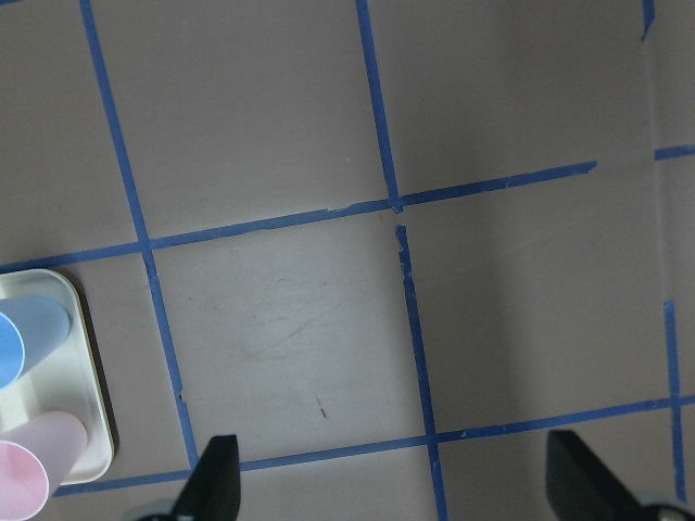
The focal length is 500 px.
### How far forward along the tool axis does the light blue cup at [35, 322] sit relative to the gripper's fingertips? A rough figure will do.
Approximately 27 centimeters

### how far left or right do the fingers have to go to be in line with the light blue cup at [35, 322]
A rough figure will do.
28 centimeters to the left

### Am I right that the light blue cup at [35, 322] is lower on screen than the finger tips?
No

